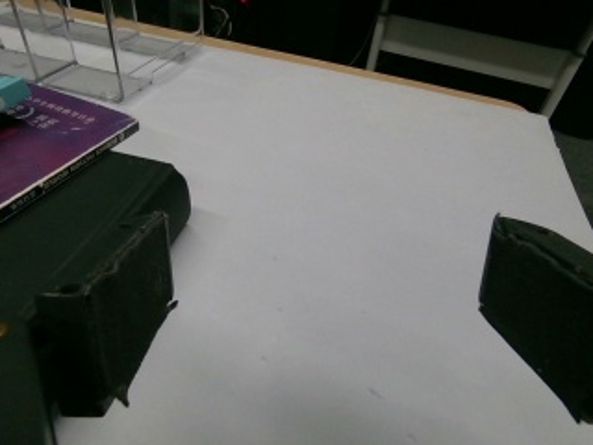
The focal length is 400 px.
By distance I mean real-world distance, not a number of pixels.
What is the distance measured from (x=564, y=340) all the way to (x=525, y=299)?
0.036 feet

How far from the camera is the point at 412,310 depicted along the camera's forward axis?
0.196 meters

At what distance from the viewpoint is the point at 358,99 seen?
369mm

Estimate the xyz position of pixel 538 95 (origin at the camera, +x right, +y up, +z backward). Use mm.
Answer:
(1068, 562, -1781)

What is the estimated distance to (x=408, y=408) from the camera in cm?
16.0

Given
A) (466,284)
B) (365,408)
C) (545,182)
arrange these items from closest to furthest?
(365,408) < (466,284) < (545,182)

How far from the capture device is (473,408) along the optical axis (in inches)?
6.38

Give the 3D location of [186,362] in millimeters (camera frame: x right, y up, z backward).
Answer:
(-45, -57, -164)

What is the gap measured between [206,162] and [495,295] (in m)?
0.217

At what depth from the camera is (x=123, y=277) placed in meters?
0.073

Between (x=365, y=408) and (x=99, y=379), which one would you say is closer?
(x=99, y=379)

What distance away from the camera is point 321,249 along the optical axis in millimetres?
220

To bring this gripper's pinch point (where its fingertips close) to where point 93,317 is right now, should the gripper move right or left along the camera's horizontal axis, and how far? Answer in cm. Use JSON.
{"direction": "left", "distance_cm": 3.9}

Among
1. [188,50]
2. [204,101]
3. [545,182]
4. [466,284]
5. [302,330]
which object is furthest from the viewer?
[188,50]

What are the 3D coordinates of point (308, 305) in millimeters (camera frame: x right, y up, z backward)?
(6, -39, -192)

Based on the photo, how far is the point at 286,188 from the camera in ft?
0.850

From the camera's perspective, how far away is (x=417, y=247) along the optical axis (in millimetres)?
230

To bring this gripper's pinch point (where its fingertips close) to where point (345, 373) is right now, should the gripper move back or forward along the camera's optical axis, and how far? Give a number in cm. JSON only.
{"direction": "forward", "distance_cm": 5.6}

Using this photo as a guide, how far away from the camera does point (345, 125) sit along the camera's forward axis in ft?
1.078

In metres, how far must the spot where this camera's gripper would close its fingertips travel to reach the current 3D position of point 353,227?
0.127

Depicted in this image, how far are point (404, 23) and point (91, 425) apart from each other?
1827mm

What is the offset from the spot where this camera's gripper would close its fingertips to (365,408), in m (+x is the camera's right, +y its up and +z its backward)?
(0.020, -0.067, -0.045)

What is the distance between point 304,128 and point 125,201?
17.6cm

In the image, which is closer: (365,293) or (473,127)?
(365,293)

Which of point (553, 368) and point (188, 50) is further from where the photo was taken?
point (188, 50)

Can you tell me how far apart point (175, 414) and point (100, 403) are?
0.093m

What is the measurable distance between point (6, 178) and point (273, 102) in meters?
0.221
